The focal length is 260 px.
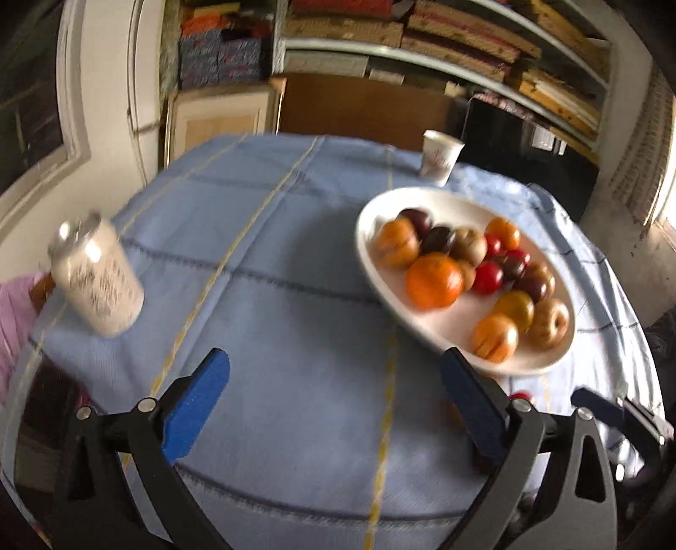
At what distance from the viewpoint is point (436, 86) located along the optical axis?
0.953 m

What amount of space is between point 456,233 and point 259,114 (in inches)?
46.13

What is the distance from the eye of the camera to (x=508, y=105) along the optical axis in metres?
0.898

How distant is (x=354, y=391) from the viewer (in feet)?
0.533

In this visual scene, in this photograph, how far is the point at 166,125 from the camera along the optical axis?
3.288 feet

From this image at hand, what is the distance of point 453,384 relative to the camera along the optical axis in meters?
0.096

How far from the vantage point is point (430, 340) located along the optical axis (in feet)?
0.507

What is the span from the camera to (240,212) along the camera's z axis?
29.0 cm

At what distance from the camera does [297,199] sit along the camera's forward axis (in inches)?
12.68

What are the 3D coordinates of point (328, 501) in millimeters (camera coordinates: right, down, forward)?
(-3, 128, 110)

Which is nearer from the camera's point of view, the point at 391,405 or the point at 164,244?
the point at 391,405

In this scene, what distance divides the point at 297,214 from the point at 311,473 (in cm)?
26.2

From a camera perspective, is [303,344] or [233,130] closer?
[303,344]

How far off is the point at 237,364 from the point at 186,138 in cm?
139.3

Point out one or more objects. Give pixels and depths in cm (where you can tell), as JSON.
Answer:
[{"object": "white oval plate", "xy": [427, 203]}, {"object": "table", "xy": [275, 254], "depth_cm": 24.6}, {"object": "white paper cup", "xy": [440, 157], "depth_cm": 38.3}]

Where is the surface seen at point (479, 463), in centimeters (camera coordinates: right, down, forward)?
(9.7, 12.3, 12.1)

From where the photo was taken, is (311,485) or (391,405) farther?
(391,405)

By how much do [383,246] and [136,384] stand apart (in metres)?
0.227
